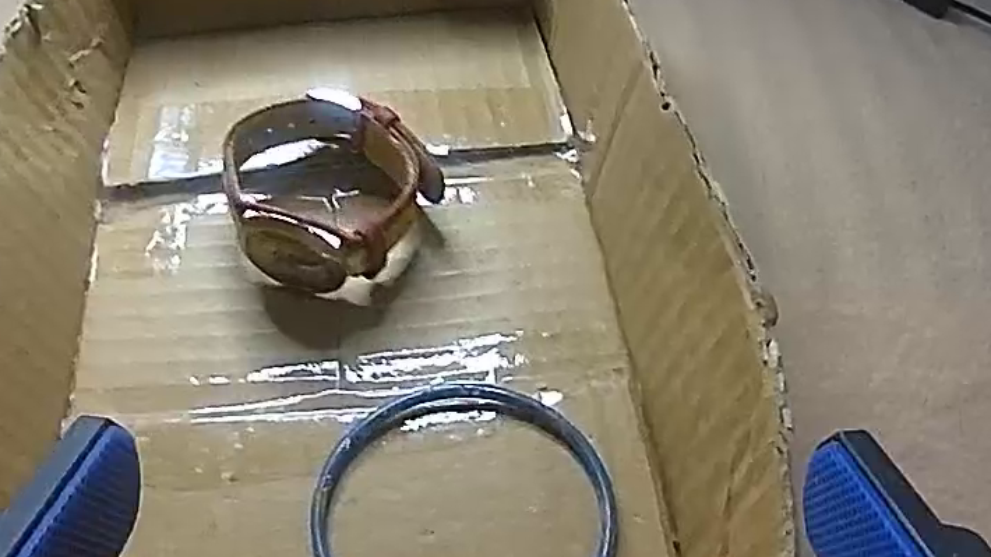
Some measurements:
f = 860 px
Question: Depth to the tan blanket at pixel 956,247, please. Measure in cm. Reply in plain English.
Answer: Maybe 25.3 centimetres.

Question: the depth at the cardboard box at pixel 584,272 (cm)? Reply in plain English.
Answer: Depth: 24.5 centimetres.

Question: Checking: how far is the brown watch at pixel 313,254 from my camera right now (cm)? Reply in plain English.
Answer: Roughly 22.5 centimetres from the viewpoint.

